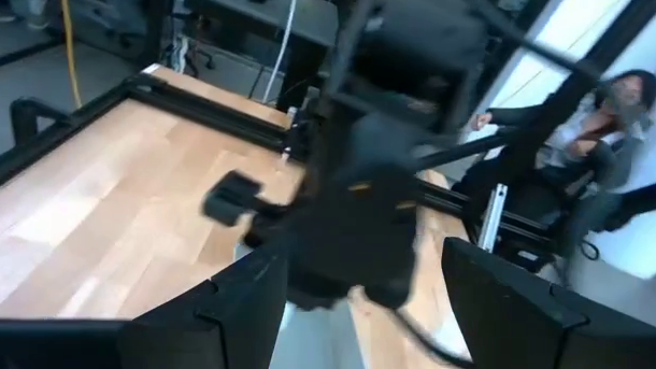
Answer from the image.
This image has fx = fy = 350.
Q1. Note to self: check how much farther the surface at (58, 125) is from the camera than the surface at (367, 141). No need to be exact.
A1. 327 mm

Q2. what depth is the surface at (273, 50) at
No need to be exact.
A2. 968 mm

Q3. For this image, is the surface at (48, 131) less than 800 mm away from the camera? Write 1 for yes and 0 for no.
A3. 1

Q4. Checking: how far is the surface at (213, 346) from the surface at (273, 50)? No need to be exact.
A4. 1004 mm

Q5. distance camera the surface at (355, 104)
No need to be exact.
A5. 195 mm

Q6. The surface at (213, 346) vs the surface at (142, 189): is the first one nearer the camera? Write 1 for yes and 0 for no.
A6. 1

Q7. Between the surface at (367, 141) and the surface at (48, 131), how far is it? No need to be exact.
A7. 518 mm

